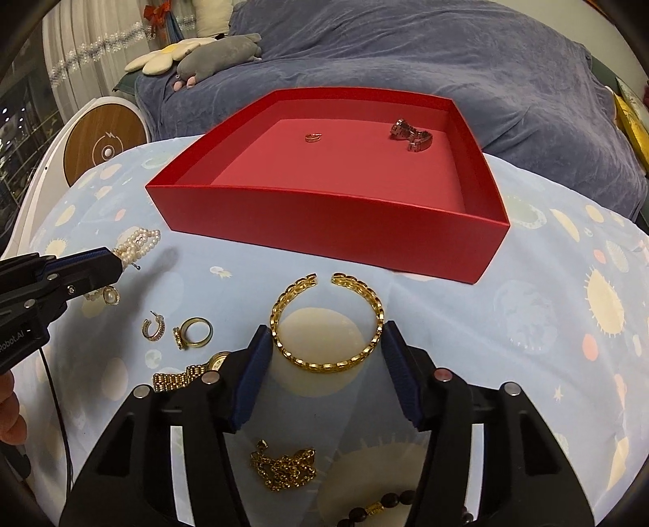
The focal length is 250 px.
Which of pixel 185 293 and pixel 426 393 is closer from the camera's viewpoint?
pixel 426 393

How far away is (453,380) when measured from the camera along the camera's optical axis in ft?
0.224

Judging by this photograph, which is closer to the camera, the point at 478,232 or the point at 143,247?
the point at 478,232

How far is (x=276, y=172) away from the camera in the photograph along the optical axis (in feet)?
0.740

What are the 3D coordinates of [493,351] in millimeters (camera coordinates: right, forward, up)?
(93, 109, -49)

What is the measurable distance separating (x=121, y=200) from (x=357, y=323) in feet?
1.085

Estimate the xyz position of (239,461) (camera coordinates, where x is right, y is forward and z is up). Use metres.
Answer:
(-0.041, 0.087, -0.095)

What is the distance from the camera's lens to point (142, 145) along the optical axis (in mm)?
374

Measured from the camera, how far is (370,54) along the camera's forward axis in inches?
28.37

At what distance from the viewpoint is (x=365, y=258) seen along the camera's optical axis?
145 mm

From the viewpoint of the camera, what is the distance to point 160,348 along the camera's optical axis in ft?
0.408

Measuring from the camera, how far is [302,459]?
0.087 m

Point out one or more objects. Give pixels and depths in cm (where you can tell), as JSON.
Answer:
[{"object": "hoop earring", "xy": [153, 327]}, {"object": "gold bangle", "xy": [327, 320]}, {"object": "red box", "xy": [325, 231], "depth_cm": 13.7}]

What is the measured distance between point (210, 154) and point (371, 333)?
22.0 centimetres

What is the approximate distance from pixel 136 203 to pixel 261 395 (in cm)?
26.6

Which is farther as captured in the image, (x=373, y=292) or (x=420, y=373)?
(x=373, y=292)

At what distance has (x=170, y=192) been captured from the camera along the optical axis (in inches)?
5.77

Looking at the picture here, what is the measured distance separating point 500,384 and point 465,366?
0.025 m
